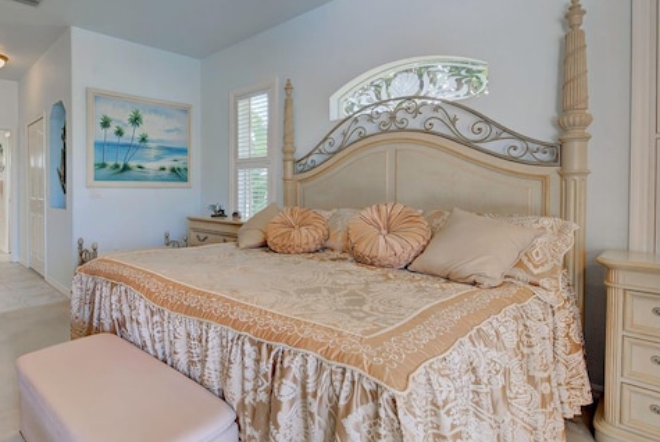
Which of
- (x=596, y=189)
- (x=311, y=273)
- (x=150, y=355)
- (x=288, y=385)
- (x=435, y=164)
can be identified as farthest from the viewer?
(x=435, y=164)

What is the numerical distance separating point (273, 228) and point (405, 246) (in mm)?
985

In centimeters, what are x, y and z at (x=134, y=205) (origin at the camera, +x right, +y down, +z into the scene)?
(-225, -18, 441)

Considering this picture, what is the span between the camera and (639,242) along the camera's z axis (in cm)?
227

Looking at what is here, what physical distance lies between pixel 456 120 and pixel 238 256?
5.72ft

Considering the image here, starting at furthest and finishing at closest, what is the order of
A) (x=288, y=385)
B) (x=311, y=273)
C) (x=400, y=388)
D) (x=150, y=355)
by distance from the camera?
(x=311, y=273)
(x=150, y=355)
(x=288, y=385)
(x=400, y=388)

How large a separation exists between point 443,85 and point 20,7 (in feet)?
12.6

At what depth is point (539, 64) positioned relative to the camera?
258 cm

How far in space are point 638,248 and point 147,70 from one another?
4.73m

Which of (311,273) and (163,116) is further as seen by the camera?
(163,116)

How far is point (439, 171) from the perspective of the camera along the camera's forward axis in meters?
2.83

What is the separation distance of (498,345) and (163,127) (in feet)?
14.5

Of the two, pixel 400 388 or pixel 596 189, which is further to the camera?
pixel 596 189

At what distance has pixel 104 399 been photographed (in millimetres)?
1244

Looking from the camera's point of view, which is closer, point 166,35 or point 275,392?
point 275,392

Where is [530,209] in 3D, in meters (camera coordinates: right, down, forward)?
(1.18, -0.07, 2.51)

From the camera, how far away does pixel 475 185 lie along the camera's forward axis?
8.84 feet

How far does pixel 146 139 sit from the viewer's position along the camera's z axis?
4504mm

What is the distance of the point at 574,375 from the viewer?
1.98 metres

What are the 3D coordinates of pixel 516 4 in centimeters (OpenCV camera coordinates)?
(114, -134, 266)

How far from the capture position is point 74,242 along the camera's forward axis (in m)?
3.94

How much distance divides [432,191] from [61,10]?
369cm

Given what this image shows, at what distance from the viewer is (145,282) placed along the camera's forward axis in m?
1.79
